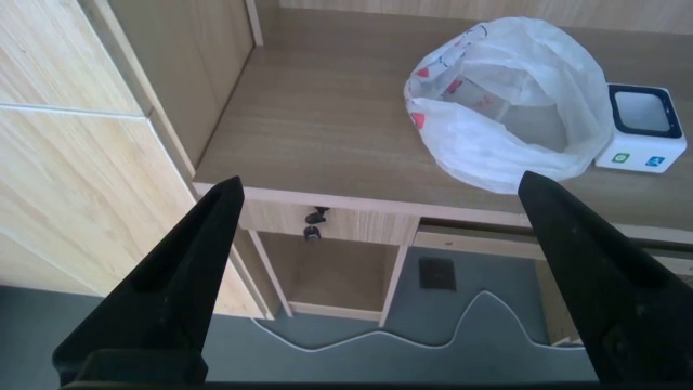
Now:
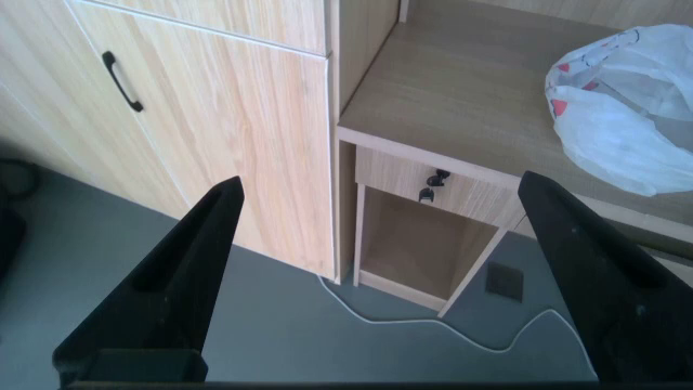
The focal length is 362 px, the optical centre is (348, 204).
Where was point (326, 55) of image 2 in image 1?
[145, 114]
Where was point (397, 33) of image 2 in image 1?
[256, 58]
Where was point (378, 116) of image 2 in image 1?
[238, 161]
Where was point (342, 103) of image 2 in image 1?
[195, 153]
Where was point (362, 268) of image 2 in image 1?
[290, 300]
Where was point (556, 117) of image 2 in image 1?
[419, 130]
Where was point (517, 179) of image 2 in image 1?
[392, 203]
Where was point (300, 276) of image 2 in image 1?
[230, 321]
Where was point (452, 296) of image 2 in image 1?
[384, 306]
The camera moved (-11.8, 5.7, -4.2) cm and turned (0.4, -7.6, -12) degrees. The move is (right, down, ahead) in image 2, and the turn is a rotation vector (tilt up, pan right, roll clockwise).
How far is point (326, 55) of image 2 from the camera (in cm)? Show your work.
In image 1: (145, 114)
Lens distortion: small
Without the rotation = (145, 114) rotated by (-0.4, 7.6, 12) degrees = (225, 89)
Parallax in x = 225 - 326 = -101 px
Pixels from centre = 225 - 348 = -123 px
Depth = (focal length * move right - pixels from centre * move ahead) / parallax = (362 * (-11.8) - (-123) * (-4.2)) / (-101) = (-4271.6 - 516.6) / (-101) = -4788.2 / (-101) = 47.4 cm
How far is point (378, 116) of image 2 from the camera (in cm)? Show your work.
In image 1: (238, 161)
Lens distortion: small
Without the rotation = (238, 161) rotated by (-0.4, 7.6, 12) degrees = (299, 148)
Parallax in x = 299 - 378 = -79 px
Pixels from centre = 299 - 348 = -49 px
Depth = (focal length * move right - pixels from centre * move ahead) / parallax = (362 * (-11.8) - (-49) * (-4.2)) / (-79) = (-4271.6 - 205.8) / (-79) = -4477.4 / (-79) = 56.7 cm
